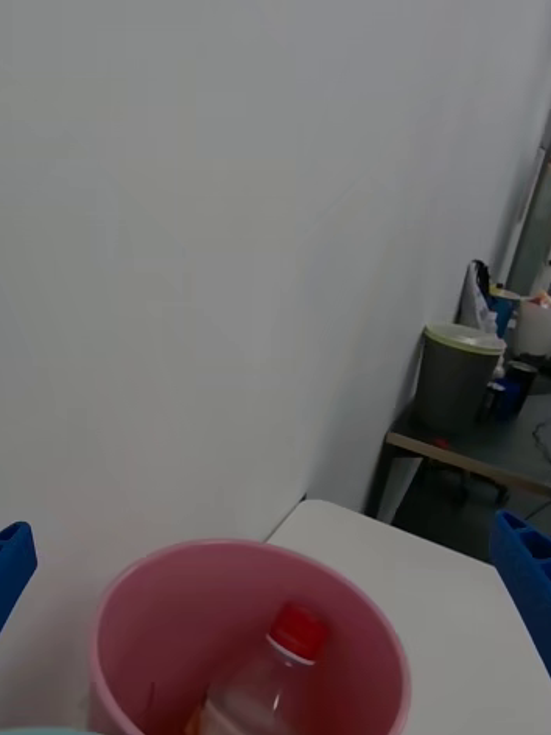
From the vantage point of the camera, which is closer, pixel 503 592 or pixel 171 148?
pixel 171 148

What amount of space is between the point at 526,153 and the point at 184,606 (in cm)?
333.6

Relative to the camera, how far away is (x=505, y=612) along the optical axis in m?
0.731

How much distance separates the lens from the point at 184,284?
1.342 feet

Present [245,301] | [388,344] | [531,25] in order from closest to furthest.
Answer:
[245,301], [388,344], [531,25]

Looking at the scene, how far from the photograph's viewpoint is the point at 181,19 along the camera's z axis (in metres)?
0.327

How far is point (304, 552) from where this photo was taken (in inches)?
30.21

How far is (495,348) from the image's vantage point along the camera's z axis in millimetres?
1520

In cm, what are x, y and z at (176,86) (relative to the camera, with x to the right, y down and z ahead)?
(-5.6, -15.8, 34.1)

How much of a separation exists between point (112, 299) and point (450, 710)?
502 mm

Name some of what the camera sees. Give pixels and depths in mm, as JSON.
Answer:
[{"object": "PET bottle", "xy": [251, 709], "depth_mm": 347}]

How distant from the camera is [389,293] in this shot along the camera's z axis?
1.041 meters

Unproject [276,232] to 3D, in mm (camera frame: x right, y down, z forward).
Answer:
(1, -116, 525)

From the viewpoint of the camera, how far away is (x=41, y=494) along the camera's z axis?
0.333 meters

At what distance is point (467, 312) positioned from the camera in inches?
87.91

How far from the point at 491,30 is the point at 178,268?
1141 millimetres

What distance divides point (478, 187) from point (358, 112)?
124.3 centimetres
